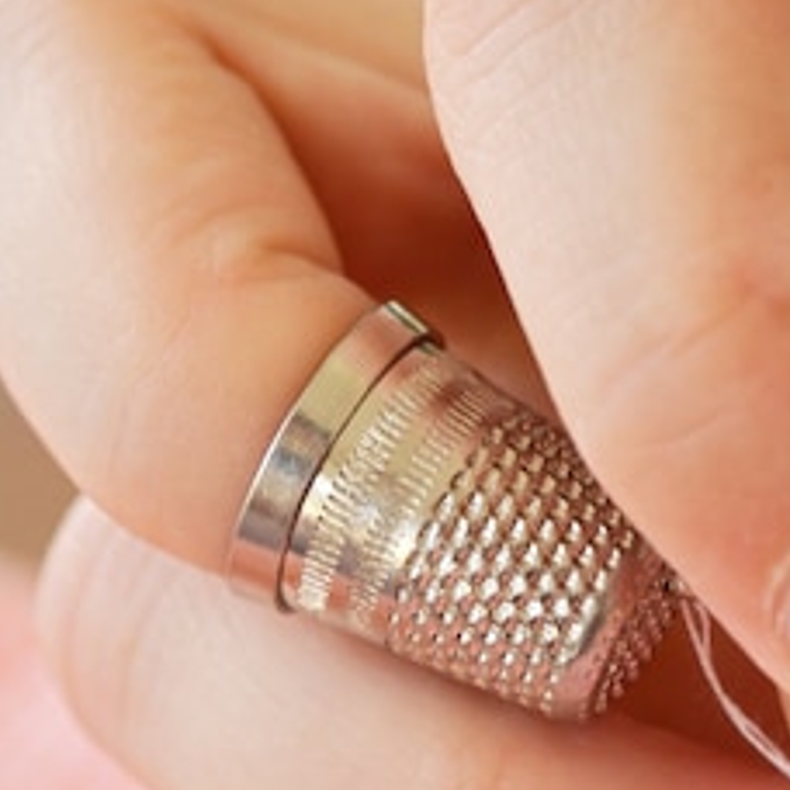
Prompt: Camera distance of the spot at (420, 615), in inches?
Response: 8.1 in.

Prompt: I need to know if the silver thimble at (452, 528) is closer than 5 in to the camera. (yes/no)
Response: No.

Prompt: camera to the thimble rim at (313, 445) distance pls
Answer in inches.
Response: 8.0 in.

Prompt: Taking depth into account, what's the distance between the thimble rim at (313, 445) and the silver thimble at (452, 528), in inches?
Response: 0.4 in.

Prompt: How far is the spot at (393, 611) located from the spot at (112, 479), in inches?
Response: 0.7 in.

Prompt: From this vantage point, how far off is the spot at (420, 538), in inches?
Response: 7.9 in.

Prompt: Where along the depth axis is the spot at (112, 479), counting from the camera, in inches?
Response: 8.4 in.

